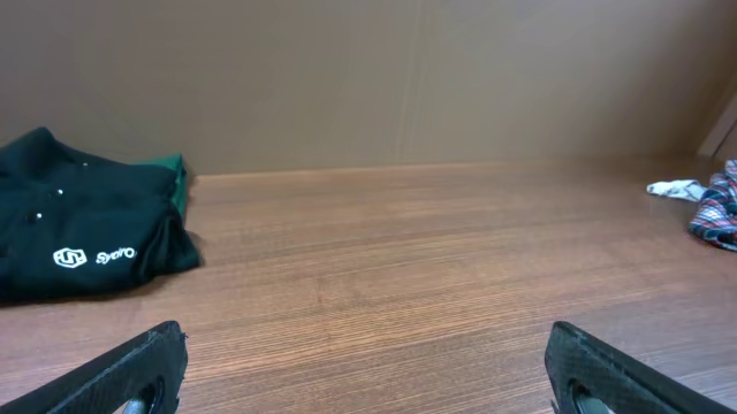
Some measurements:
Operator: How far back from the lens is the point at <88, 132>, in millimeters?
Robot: The point at <88, 132> sits about 508 millimeters away.
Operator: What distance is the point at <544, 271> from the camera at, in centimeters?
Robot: Close to 42.4 centimeters.
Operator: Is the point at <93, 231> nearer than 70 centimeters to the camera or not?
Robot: yes
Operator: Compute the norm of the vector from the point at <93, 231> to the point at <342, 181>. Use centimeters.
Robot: Close to 33.3 centimeters.
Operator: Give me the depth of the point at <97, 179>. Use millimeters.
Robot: Estimated at 423 millimeters.
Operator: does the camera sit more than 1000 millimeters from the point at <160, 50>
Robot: no
